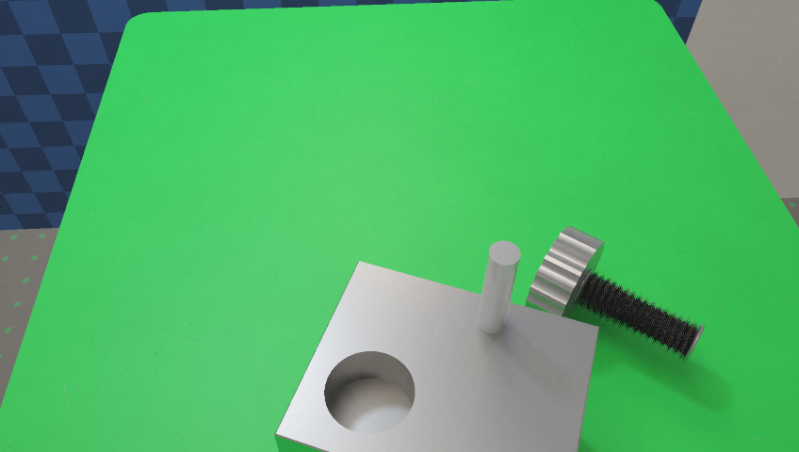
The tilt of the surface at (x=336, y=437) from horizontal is 0 deg.
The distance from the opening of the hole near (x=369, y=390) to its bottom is 20 millimeters.
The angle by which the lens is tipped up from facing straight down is 41 deg.
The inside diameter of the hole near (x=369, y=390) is 31 millimeters.
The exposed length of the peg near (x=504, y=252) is 40 millimeters.
